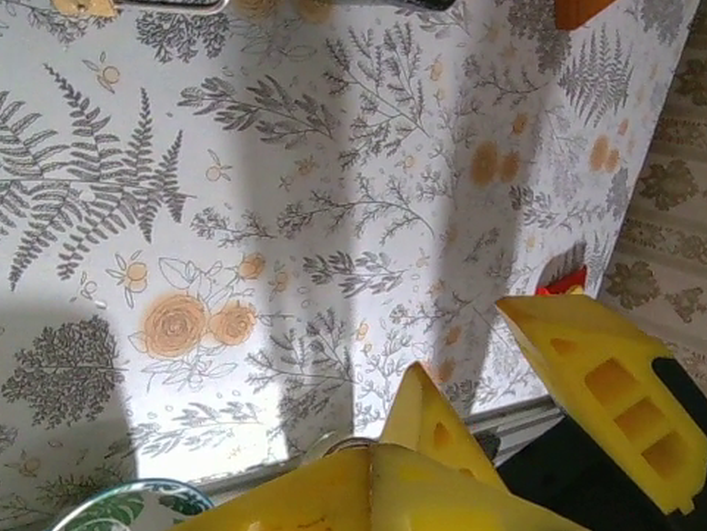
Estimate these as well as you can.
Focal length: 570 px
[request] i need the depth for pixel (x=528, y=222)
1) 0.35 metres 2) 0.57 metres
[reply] 2
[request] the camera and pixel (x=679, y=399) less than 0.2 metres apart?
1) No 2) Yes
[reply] 2
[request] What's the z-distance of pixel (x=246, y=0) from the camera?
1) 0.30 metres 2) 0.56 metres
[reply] 1
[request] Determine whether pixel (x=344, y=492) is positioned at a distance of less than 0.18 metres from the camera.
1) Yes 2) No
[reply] 1
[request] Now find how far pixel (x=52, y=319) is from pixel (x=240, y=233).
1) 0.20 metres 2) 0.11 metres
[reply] 2
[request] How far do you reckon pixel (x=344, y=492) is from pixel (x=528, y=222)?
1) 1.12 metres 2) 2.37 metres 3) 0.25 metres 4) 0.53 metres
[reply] 4
